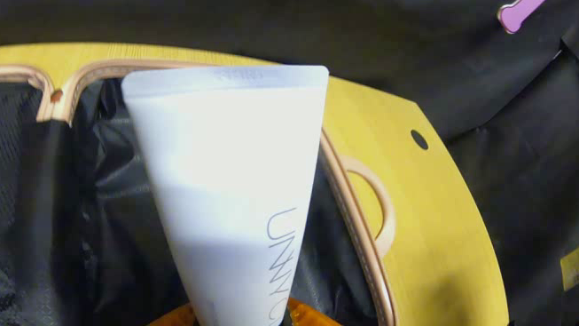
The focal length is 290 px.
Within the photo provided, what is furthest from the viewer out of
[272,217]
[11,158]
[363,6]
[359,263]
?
[363,6]

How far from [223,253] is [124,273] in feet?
0.45

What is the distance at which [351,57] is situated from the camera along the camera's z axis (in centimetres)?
47.2

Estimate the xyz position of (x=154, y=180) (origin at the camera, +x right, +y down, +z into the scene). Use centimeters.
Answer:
(-3.1, 0.4, 5.9)

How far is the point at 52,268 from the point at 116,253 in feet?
0.22

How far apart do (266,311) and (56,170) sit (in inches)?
5.50

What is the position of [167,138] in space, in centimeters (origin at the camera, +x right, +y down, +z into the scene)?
(-2.4, -0.6, 5.1)

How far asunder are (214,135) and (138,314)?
17.0cm

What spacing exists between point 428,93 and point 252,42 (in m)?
0.52

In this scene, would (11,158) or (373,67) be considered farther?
(373,67)

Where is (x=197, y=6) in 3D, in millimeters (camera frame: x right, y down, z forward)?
(-104, -223, 284)

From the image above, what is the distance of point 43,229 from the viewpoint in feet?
0.32

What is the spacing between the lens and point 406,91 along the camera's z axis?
0.64 m

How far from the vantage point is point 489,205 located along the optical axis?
0.71m

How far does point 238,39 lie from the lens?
1.191ft

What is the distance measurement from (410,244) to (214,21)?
0.43 meters

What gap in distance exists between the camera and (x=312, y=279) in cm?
21.1

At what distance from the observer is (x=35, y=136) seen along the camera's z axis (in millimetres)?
119

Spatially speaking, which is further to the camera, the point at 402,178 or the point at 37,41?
the point at 402,178

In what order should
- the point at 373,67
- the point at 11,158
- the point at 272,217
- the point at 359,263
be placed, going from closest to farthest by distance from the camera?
the point at 272,217 → the point at 11,158 → the point at 359,263 → the point at 373,67

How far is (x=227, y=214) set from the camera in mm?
63

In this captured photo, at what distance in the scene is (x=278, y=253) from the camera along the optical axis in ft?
0.25

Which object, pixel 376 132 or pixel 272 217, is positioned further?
pixel 376 132
